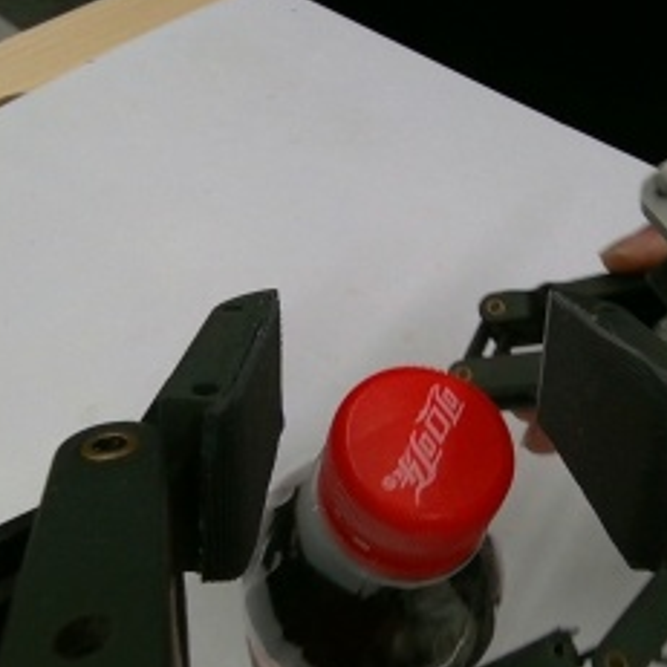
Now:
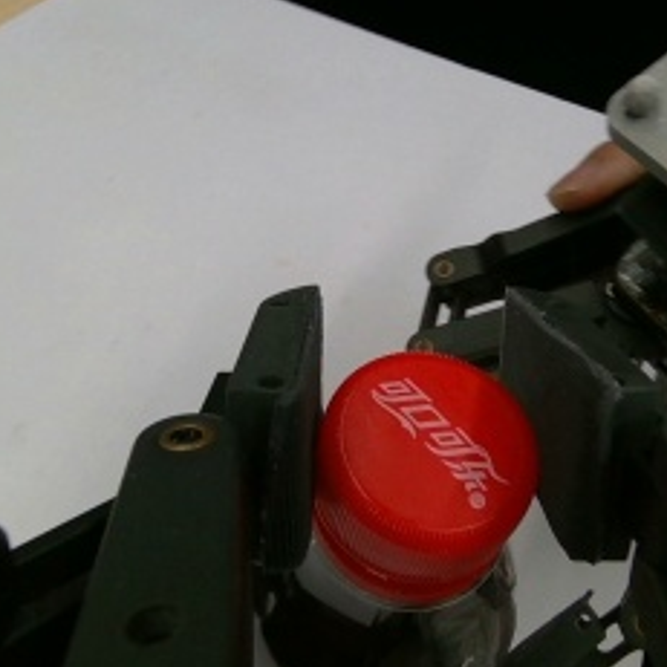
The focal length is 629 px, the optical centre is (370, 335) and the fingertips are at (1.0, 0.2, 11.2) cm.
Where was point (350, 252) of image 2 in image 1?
[417, 288]
